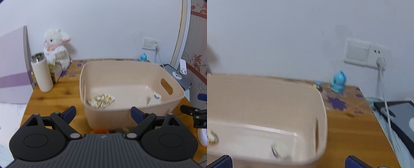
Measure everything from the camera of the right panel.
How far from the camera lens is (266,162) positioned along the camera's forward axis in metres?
0.170

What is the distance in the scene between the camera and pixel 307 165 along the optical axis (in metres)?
0.182

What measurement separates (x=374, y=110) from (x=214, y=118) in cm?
54.6

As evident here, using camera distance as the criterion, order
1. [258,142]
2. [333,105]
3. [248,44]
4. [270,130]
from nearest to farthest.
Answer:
[258,142] < [270,130] < [333,105] < [248,44]

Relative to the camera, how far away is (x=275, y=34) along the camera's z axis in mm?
622

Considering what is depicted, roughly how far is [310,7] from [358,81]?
329 millimetres

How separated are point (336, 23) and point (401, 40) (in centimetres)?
26.9

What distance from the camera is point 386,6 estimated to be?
59.3cm

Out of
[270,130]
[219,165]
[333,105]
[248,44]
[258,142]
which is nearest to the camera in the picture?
[219,165]

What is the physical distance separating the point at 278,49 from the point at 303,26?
0.119m

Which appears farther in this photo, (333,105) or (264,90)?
(333,105)

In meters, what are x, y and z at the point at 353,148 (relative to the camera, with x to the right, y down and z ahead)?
(0.097, 0.140, 0.382)

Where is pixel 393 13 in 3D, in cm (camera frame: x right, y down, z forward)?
(31.0, -27.2, 60.5)

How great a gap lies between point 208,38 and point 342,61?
50.6 centimetres

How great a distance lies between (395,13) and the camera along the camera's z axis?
60.5 cm

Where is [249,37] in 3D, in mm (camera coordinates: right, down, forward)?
(-209, -173, 616)

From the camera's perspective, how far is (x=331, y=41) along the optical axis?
0.643 meters

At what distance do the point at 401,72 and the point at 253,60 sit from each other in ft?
1.932

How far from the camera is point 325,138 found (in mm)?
216

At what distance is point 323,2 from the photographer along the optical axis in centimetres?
58.5

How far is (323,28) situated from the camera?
62.2 centimetres

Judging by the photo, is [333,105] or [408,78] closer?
[333,105]

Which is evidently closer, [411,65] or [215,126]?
[215,126]
